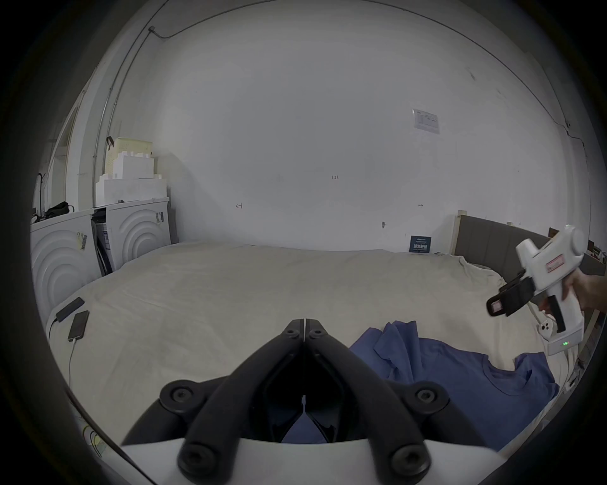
Can you measure the surface at (377, 359) to the surface at (256, 229)? (in inches) 42.0
Now determine: the surface at (377, 359) or the surface at (381, 328), which is farther from the camera? surface at (381, 328)
What's the camera's distance to the surface at (365, 243)? (in inches) 45.1
What's the distance from my viewpoint to the surface at (378, 116)? (in inches) 36.6
How far is the surface at (450, 231) from me, looking through this camera? (in inches) 41.4
what's the real distance the surface at (450, 231) to the surface at (381, 328)
(in inches) 44.9
Where along the depth axis is the surface at (256, 229), counting from the camera? (in inches) 47.1
